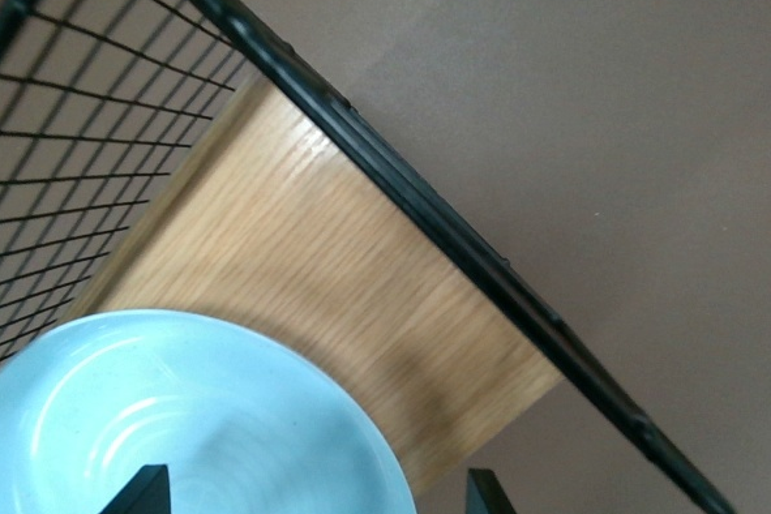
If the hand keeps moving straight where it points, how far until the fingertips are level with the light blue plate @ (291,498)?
I'd say 3.2 cm.
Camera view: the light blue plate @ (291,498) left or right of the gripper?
Left!
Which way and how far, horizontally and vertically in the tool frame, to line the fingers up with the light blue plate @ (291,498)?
Go 1.5 cm to the left and 2.4 cm down.
